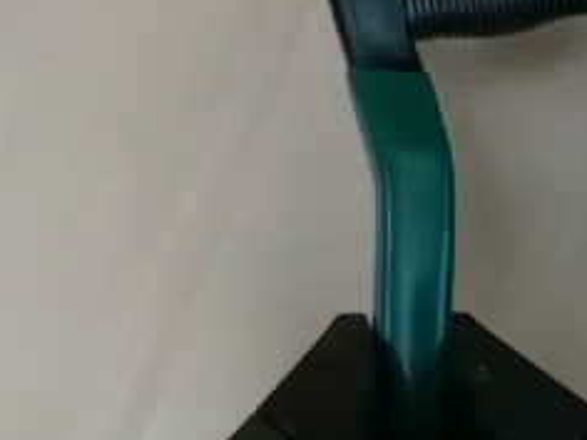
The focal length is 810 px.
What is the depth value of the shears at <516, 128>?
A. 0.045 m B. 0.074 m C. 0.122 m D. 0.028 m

C. 0.122 m

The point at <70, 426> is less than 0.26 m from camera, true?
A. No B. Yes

B. Yes

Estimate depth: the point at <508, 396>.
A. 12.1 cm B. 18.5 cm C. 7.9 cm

C. 7.9 cm

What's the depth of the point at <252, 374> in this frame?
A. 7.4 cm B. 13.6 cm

B. 13.6 cm

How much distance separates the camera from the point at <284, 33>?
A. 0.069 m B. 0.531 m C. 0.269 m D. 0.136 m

D. 0.136 m

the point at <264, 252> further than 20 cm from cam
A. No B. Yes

A. No

